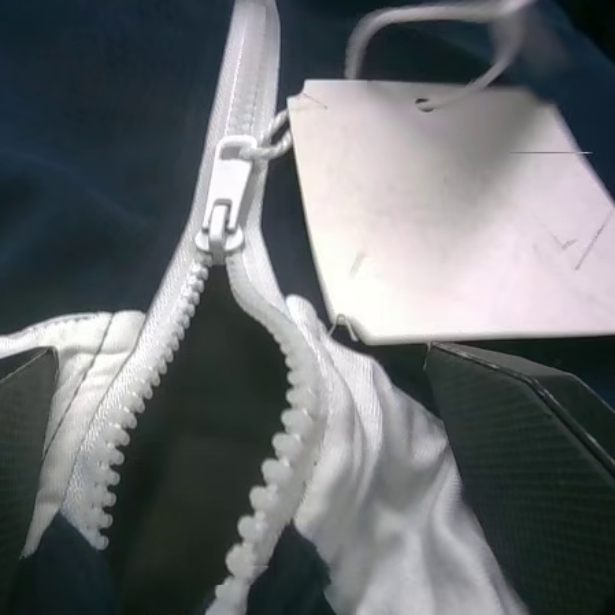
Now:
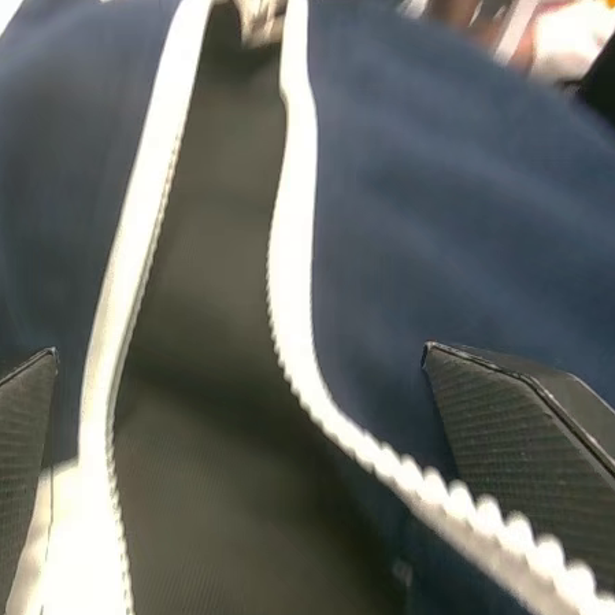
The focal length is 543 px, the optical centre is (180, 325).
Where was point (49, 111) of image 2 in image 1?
out of view
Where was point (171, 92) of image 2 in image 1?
out of view
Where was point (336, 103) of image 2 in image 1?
out of view
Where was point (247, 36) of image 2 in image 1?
out of view
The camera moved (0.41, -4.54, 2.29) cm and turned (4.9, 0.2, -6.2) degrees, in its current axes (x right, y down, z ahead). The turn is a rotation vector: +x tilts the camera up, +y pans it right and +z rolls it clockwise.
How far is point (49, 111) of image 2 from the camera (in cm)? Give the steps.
In image 1: out of view, so can't triangulate
Depth ≈ 10.7 cm
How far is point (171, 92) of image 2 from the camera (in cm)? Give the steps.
In image 1: out of view, so can't triangulate
Depth ≈ 11.8 cm
